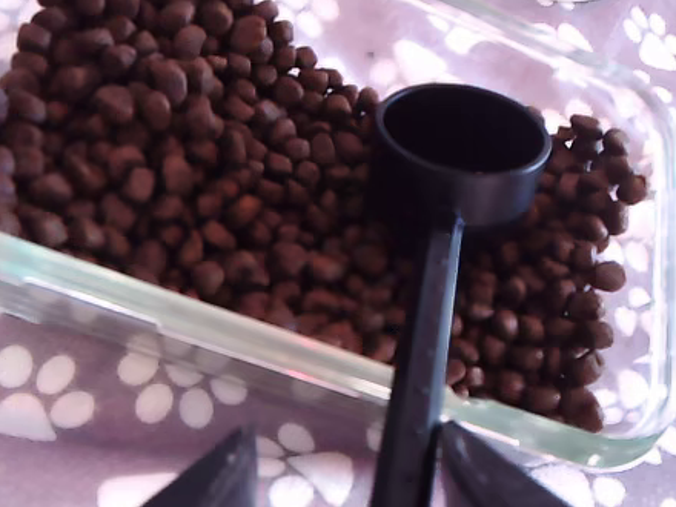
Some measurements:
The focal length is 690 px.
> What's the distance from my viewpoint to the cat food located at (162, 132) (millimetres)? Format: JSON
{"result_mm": 172}
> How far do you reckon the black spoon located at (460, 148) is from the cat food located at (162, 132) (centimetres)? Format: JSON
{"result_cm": 8.3}
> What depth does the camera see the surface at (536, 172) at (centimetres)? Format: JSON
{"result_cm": 17.9}
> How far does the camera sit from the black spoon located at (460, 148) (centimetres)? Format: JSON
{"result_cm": 20.0}
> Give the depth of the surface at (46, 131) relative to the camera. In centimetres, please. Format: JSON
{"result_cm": 16.7}
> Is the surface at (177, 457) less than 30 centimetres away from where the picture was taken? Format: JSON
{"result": true}
